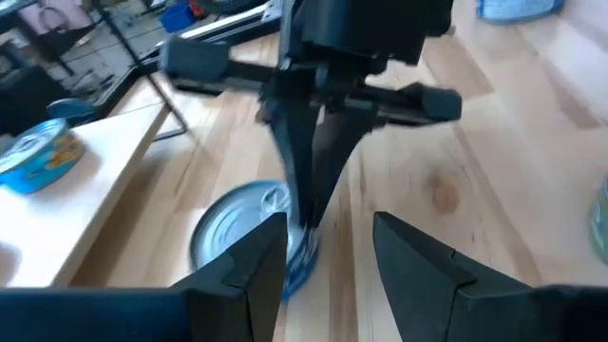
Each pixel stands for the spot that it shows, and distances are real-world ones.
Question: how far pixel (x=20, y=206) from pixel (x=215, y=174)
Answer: around 19.8 cm

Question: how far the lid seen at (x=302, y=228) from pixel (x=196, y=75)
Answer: around 11.1 cm

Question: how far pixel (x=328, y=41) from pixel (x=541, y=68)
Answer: around 23.1 cm

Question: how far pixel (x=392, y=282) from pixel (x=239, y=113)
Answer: around 32.8 cm

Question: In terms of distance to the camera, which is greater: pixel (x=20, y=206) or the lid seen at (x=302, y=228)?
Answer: pixel (x=20, y=206)

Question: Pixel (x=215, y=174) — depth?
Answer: around 31.3 cm

